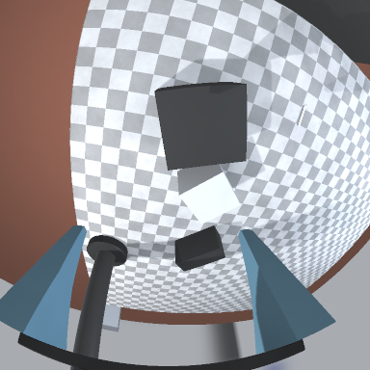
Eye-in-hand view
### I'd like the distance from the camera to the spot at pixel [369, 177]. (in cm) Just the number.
31

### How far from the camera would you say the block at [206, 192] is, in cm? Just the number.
22

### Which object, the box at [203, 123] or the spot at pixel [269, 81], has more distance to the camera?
spot at pixel [269, 81]

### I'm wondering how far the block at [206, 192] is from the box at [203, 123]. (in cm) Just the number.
8

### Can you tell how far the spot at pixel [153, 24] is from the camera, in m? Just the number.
0.16

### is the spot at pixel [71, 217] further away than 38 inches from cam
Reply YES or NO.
YES.

